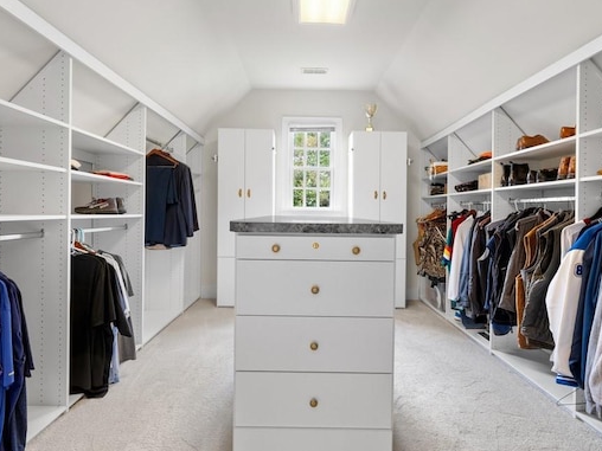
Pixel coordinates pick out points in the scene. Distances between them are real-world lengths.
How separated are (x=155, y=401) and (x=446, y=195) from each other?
3.55m

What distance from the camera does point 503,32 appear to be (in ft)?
9.02

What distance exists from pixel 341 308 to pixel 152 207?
291cm

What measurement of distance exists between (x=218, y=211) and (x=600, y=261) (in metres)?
3.80

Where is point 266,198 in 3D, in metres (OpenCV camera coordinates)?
(-0.41, -0.32, 4.93)

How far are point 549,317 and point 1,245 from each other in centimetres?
304

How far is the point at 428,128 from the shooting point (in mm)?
5036

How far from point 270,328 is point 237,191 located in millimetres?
3477

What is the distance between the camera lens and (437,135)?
4858 mm

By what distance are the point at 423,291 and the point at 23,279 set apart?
433cm

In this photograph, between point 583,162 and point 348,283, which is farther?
point 583,162

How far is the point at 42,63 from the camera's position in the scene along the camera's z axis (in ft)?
7.75

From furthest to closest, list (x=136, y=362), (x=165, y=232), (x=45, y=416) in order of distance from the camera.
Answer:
1. (x=165, y=232)
2. (x=136, y=362)
3. (x=45, y=416)

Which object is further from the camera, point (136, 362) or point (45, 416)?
point (136, 362)

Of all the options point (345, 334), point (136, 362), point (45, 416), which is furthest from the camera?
point (136, 362)

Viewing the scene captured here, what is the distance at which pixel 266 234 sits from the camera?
5.29ft

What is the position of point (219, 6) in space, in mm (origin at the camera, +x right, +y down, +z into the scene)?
(-603, -1635, 3153)

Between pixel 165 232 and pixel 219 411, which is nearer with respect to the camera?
pixel 219 411

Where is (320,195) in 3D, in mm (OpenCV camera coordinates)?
(263, -395, 5576)

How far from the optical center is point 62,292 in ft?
7.80

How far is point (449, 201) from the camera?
4.47 metres

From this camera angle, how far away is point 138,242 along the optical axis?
3547 millimetres

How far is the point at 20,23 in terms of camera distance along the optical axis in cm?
205
